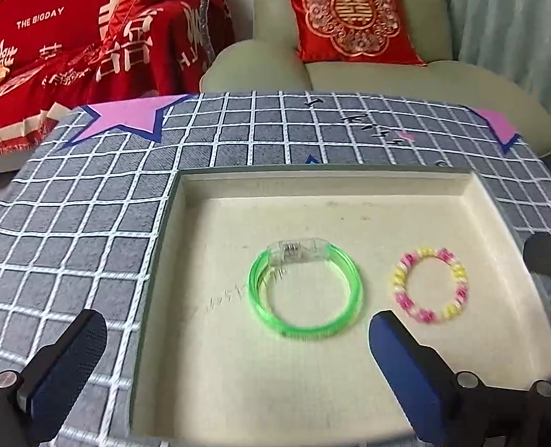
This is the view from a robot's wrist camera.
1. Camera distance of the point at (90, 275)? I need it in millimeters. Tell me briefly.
The point at (90, 275) is at a depth of 225 mm.
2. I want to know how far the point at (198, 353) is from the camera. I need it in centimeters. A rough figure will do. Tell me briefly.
The point at (198, 353) sits 19 cm from the camera.
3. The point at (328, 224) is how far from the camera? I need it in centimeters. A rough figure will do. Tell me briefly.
The depth of the point at (328, 224) is 27 cm.
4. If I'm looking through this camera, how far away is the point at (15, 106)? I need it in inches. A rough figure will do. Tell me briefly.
In this image, the depth of the point at (15, 106) is roughly 30 in.
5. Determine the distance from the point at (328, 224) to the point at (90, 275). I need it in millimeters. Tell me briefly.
Measured point to point, the point at (328, 224) and the point at (90, 275) are 203 mm apart.
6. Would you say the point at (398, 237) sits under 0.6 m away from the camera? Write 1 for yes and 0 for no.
1
